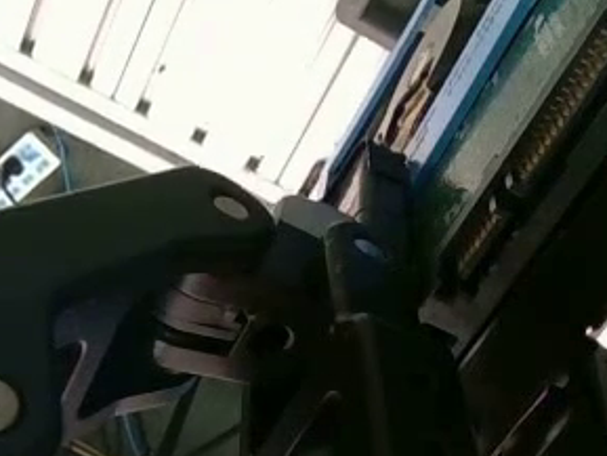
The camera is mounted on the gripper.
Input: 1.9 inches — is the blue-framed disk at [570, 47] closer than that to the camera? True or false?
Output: false
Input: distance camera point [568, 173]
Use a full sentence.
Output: Looking through the camera, point [568, 173] is about 4.5 inches away.
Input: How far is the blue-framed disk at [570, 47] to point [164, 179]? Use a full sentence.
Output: From the blue-framed disk at [570, 47] to point [164, 179] it is 2.3 inches.
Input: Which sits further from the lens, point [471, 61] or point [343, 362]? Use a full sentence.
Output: Of point [343, 362] and point [471, 61], the one farther from the camera is point [471, 61].
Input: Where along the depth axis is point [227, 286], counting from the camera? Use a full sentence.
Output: Relative to the camera, point [227, 286] sits at a depth of 4.4 inches.
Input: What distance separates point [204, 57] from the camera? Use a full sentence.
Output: In this image, the depth of point [204, 57] is roughly 21.7 inches.
